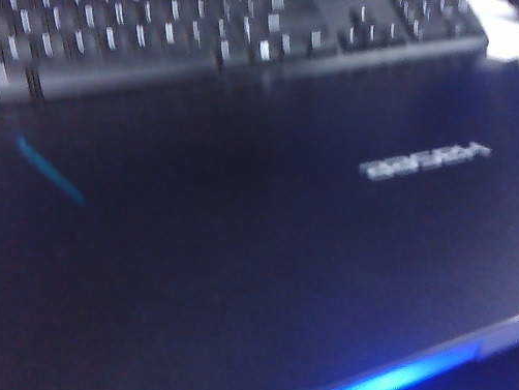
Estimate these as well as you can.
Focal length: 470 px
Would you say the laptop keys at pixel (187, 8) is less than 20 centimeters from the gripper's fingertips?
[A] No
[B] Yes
[A] No
